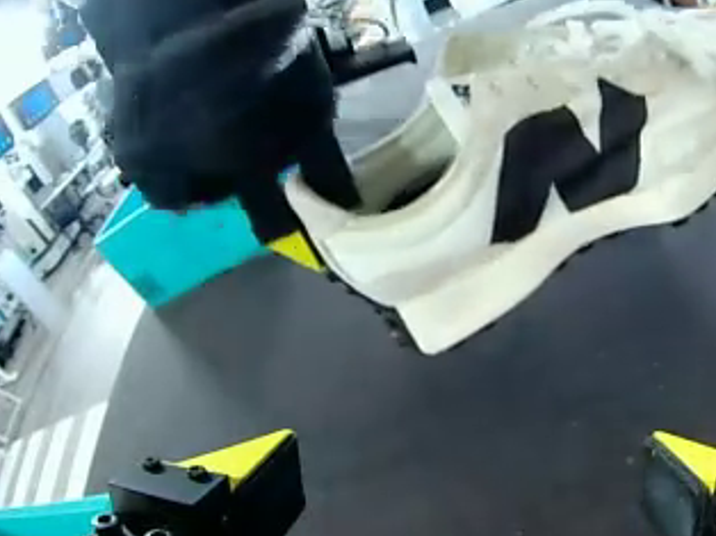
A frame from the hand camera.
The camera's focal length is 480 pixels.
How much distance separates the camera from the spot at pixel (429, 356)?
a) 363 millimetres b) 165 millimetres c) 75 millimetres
a
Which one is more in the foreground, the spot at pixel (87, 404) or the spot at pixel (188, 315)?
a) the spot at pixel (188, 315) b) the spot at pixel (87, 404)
a
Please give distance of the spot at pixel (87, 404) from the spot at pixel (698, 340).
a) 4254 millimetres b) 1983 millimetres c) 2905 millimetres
c
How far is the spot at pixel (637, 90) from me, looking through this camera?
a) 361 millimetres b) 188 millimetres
b
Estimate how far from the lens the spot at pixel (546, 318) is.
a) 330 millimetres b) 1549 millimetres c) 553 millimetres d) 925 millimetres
a
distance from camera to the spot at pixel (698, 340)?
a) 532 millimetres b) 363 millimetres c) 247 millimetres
c
